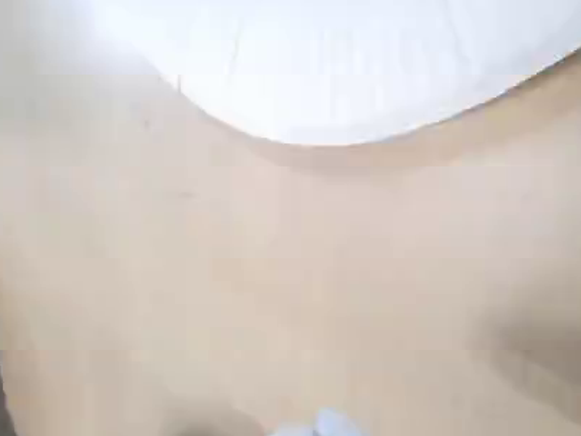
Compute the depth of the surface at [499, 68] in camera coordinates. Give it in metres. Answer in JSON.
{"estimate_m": 0.078}
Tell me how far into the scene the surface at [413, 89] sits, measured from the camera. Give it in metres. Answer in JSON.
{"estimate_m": 0.085}
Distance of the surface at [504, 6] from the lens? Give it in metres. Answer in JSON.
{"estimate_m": 0.077}
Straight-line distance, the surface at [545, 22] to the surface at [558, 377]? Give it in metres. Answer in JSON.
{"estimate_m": 0.052}
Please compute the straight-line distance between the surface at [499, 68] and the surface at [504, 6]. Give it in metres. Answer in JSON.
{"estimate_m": 0.008}
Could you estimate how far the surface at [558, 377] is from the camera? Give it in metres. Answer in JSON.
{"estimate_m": 0.085}
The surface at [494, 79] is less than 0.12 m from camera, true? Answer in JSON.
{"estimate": true}
